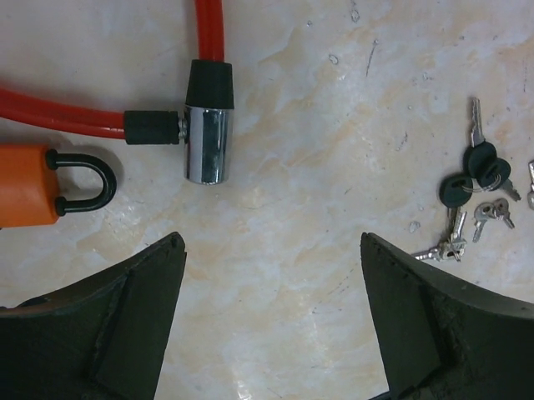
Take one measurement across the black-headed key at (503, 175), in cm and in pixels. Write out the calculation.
Physical span ≈ 1.8 cm
Endpoints: (498, 188), (508, 164)
Span in the image = √((508 − 498)² + (188 − 164)²) = 26 px
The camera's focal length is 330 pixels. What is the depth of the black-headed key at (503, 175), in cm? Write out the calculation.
Depth = focal length × physical span / span in the image = 330 × 1.8 / 26 = 22.8 cm
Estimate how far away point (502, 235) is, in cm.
25.1
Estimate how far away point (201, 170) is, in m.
0.17
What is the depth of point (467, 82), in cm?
19.7
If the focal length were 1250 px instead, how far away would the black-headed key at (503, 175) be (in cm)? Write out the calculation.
Depth = focal length × physical span / span in the image = 1250 × 1.8 / 26 = 86.5 cm
